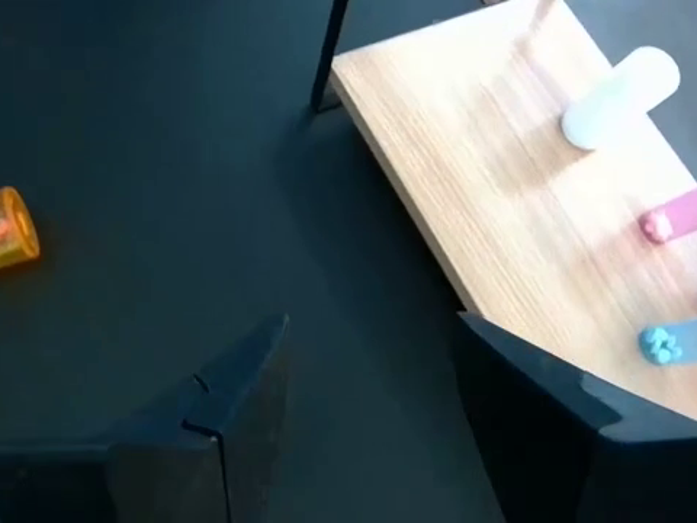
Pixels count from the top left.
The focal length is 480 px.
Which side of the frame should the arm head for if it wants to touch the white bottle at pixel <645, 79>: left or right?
right

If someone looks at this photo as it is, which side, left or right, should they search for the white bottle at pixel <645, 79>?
right

